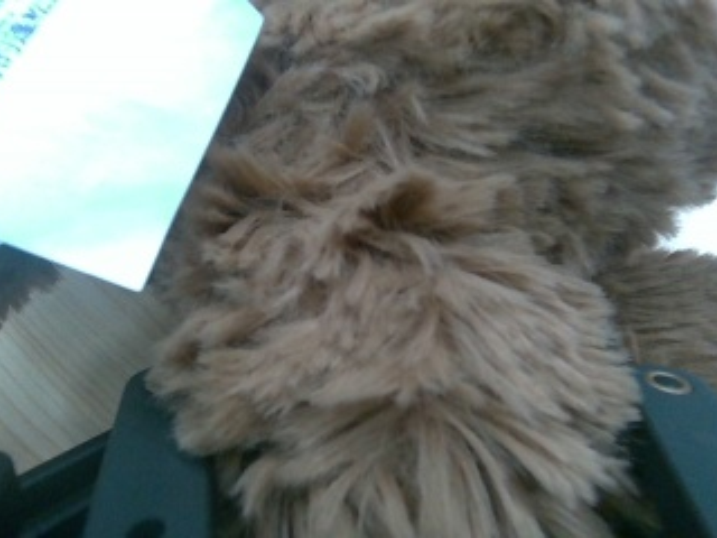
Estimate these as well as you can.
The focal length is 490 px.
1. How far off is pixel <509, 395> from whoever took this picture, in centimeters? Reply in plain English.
The camera is separated from pixel <509, 395> by 6.1 centimeters.
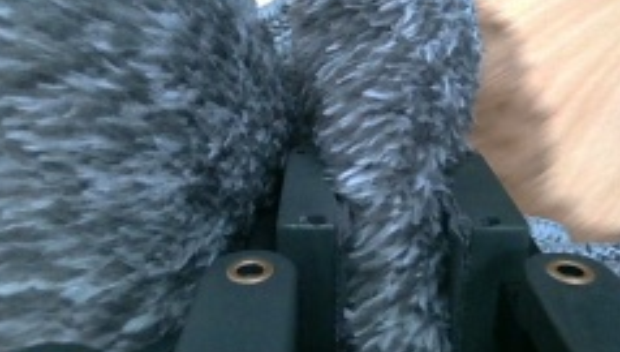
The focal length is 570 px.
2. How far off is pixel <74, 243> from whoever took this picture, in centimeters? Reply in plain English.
The camera is separated from pixel <74, 243> by 8.7 centimeters.
